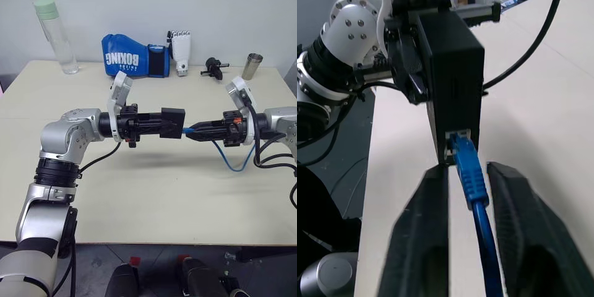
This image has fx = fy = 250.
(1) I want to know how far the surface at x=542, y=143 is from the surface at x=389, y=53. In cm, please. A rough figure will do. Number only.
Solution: 24
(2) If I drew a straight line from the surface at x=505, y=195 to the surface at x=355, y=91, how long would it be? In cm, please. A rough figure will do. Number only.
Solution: 24
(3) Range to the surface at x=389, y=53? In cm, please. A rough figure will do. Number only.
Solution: 14
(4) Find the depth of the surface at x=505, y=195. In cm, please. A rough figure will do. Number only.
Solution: 7
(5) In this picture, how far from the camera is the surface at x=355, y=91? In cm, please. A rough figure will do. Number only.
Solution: 27
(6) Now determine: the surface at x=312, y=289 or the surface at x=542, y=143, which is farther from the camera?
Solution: surface at x=312, y=289
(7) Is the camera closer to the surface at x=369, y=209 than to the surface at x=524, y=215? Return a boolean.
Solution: false
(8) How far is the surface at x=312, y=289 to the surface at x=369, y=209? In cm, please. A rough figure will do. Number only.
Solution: 16
